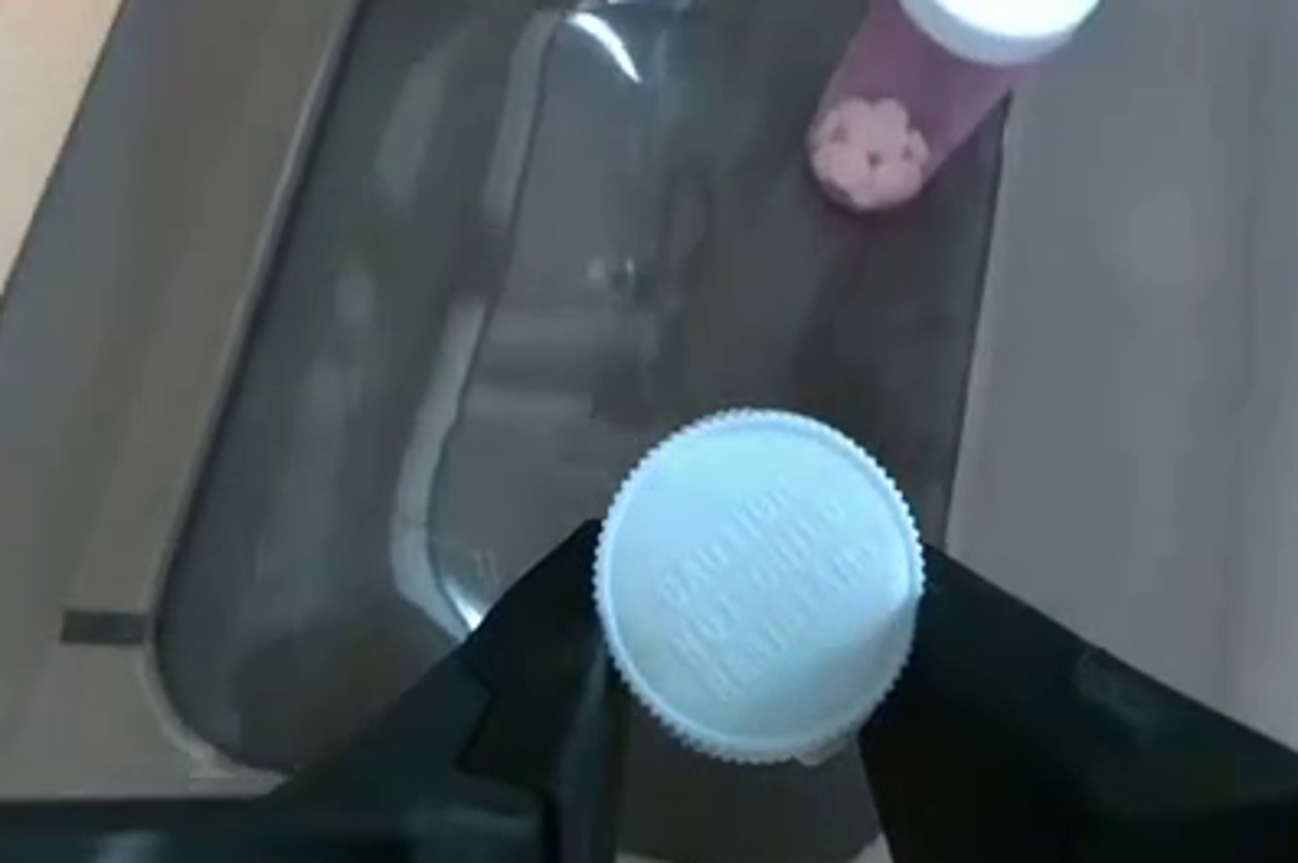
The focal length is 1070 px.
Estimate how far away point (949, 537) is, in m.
0.178
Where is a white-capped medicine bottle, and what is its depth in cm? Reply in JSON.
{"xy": [756, 586], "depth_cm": 8.6}
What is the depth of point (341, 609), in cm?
16.7
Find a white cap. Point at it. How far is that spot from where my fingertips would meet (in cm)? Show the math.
Where the fingertips would meet: pixel (760, 573), depth ~ 10.9 cm
White cap: pixel (756, 518), depth ~ 8.8 cm
Ahead = object depth - fingertip depth = 8.8 - 10.9 = -2.1 cm
Right of the fingertips ~ -0.2 cm
Down from the fingertips ~ -0.8 cm
Distance = sqrt(ahead**2 + right**2 + down**2) = sqrt((-2.1)**2 + (-0.2)**2 + (-0.8)**2) = 2.3 cm
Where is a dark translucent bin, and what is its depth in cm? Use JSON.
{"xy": [593, 236], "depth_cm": 18.5}
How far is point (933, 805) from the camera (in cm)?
8.1
